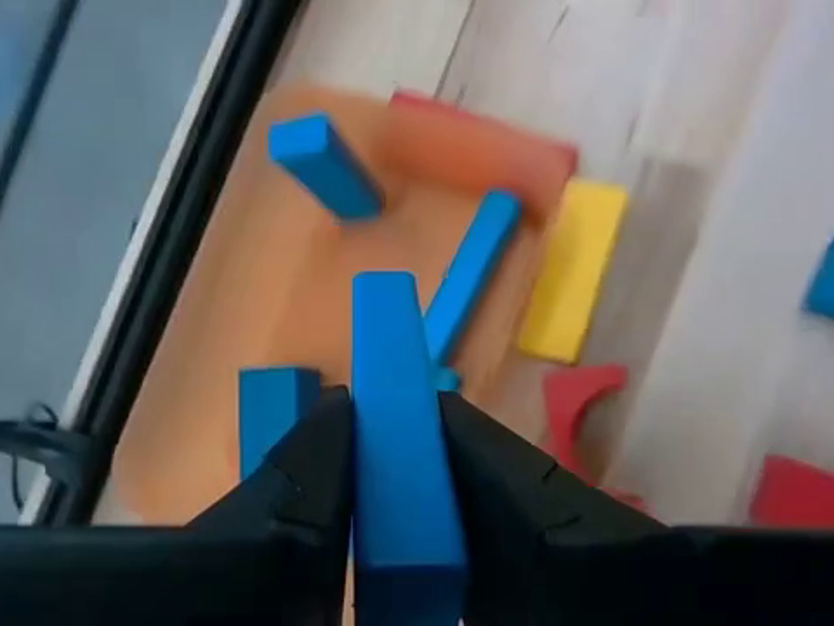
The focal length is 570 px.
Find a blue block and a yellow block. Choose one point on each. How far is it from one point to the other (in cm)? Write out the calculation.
Blue block: at (308, 148), depth ≈ 21.0 cm
Yellow block: at (593, 200), depth ≈ 23.1 cm
Difference in the image plane ≈ 11.7 cm
Depth difference = 23.1 − 21.0 = 2.1 cm
Distance = √(difference in the image plane² + depth difference²) = √(11.7² + 2.1²) = 11.9 cm
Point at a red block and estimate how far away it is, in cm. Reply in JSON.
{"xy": [807, 498], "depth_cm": 19.5}
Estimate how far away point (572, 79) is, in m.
0.256
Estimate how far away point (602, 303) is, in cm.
23.8
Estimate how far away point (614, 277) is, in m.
0.238
